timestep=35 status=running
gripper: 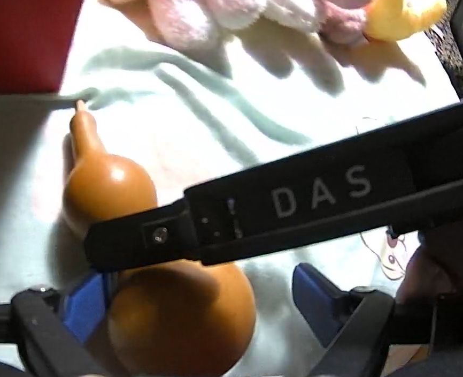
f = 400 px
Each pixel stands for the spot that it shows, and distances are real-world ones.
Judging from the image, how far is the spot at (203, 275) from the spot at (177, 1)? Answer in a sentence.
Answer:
The 3D distance between the spot at (203, 275) and the spot at (177, 1) comes to 6.4 inches.
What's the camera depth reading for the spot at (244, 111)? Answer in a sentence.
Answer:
The spot at (244, 111) is at a depth of 9.4 inches.
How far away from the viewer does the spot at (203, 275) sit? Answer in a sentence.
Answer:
Measured from the camera, the spot at (203, 275) is 5.2 inches away.
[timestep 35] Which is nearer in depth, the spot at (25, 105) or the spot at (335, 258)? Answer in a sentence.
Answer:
Weighing the spot at (25, 105) against the spot at (335, 258) for camera distance, the nearer is the spot at (25, 105).
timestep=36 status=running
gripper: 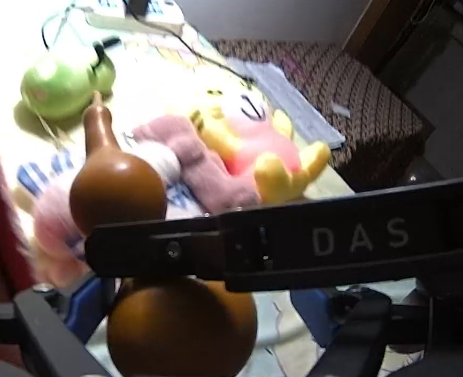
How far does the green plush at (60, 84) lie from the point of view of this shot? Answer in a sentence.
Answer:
The green plush at (60, 84) is at a depth of 15.8 inches.
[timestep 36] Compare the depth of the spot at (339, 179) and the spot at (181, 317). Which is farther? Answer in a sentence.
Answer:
Between the spot at (339, 179) and the spot at (181, 317), the object deeper in the scene is the spot at (339, 179).
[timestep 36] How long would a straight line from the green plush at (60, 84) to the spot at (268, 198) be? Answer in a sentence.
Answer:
The vector from the green plush at (60, 84) to the spot at (268, 198) has a length of 10.2 inches.
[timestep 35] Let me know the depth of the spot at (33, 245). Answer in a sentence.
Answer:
As far as I can tell, the spot at (33, 245) is 6.3 inches from the camera.
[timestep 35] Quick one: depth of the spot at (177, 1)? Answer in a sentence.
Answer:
The spot at (177, 1) appears at a camera distance of 8.5 inches.
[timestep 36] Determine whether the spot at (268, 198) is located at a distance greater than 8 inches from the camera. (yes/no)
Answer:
yes
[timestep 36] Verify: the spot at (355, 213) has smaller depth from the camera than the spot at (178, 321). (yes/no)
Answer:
yes
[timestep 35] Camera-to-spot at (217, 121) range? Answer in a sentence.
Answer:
Along the camera's viewing axis, the spot at (217, 121) is 8.8 inches out.
